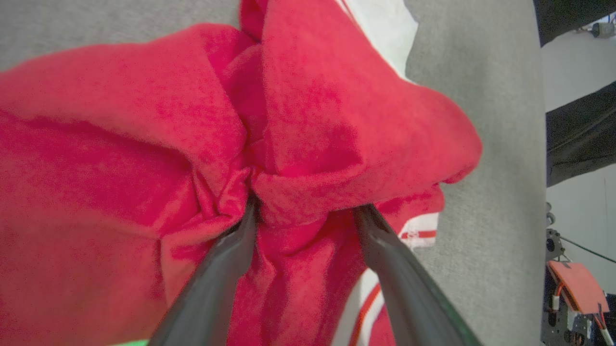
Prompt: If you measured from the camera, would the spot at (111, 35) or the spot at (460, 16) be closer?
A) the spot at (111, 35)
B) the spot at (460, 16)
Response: A

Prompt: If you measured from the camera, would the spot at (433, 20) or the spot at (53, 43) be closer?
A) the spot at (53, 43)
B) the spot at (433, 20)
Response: A

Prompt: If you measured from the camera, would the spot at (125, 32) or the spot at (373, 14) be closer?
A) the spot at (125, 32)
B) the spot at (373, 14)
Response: A

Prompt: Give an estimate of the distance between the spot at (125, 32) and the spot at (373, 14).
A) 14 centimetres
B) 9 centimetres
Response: A

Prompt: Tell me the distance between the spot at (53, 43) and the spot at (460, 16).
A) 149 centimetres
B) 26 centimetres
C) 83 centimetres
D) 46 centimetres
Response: B

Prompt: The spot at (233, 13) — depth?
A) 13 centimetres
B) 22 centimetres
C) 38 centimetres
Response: A

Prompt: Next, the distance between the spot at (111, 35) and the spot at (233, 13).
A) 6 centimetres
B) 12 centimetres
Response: A

